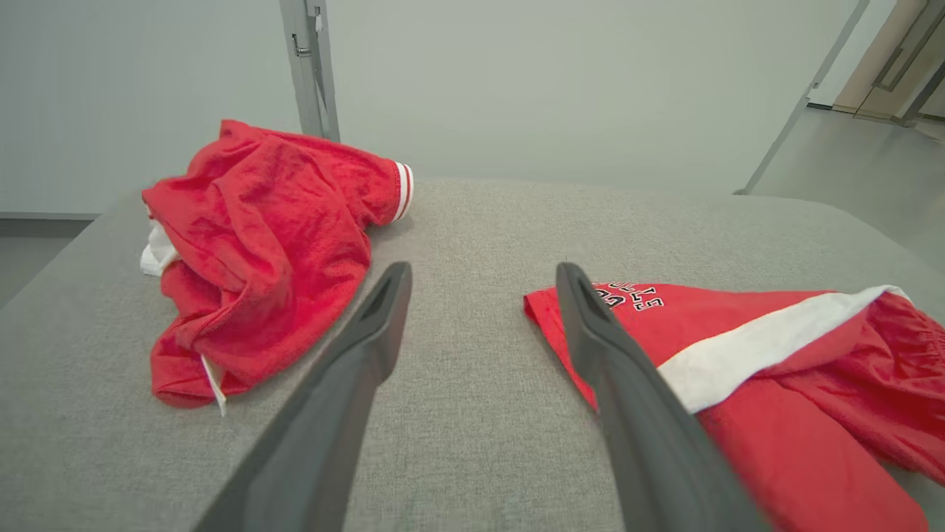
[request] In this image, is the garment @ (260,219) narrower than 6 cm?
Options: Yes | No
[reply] No
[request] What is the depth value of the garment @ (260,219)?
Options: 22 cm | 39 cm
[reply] 22 cm
